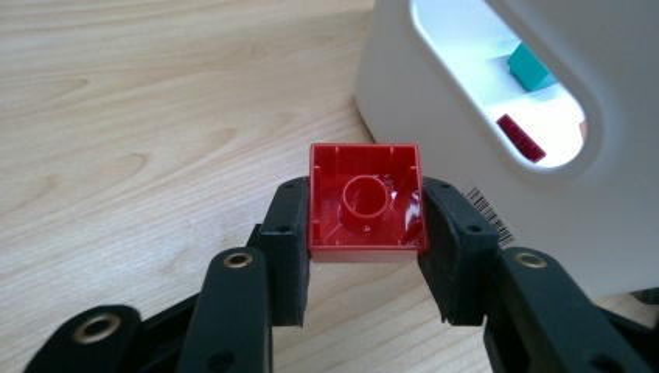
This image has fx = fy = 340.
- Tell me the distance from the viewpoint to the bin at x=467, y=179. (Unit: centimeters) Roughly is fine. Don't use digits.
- thirteen centimetres
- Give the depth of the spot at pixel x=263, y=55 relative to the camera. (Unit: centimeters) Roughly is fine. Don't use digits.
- twenty-three centimetres
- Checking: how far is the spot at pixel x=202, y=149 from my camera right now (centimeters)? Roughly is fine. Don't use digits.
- nineteen centimetres
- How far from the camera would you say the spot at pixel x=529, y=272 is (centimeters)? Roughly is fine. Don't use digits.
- six centimetres
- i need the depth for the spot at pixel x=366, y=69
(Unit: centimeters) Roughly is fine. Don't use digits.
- eighteen centimetres
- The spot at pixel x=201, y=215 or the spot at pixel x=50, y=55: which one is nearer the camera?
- the spot at pixel x=201, y=215
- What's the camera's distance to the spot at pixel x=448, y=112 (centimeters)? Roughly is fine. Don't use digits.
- thirteen centimetres
